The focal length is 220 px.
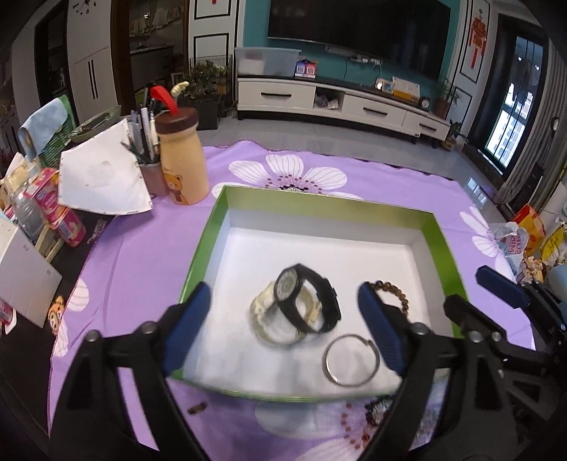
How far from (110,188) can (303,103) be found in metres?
1.620

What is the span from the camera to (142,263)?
0.240m

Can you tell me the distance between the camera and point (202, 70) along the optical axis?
1.304 meters

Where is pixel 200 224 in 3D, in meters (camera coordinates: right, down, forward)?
(-0.117, -0.008, 0.294)

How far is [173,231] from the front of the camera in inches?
11.03

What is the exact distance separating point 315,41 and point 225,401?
6.808 feet

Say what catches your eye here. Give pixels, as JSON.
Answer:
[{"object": "bracelet", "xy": [395, 291]}]

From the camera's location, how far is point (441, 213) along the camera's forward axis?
36.7 centimetres

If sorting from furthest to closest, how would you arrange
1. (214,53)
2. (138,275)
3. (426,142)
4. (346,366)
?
(426,142), (214,53), (138,275), (346,366)

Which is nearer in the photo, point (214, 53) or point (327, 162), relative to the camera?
point (327, 162)

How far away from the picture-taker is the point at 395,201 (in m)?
0.374

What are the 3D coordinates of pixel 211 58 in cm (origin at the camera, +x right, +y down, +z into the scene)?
(-63.1, -149.3, 137.4)

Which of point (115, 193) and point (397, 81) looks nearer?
point (115, 193)

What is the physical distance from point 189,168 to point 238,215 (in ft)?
0.333

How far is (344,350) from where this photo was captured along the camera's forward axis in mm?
196

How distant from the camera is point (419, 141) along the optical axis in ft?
6.002

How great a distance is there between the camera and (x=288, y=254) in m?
0.272

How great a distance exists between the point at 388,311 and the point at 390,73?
2.244 metres
